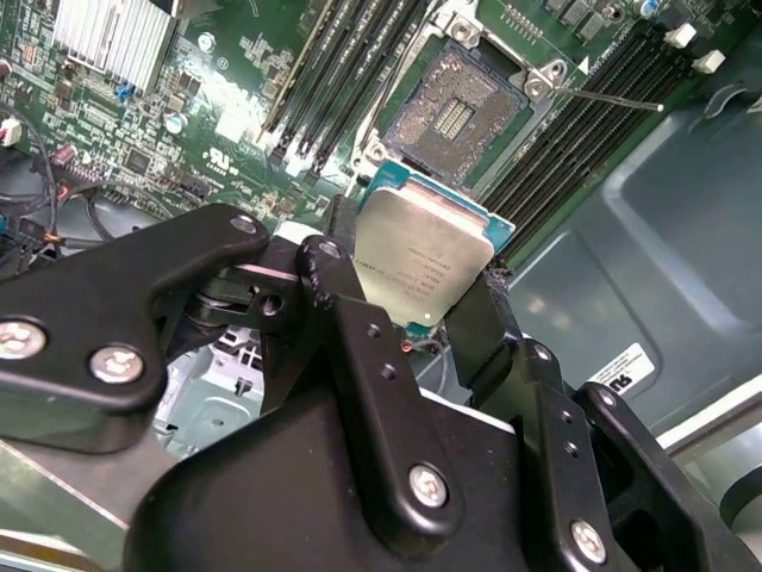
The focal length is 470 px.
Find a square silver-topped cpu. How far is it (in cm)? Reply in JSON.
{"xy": [423, 253], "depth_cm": 15.1}
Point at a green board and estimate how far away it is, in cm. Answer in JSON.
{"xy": [243, 66], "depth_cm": 23.0}
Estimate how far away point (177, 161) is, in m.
0.259
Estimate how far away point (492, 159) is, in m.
0.254
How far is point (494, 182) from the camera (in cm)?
26.3
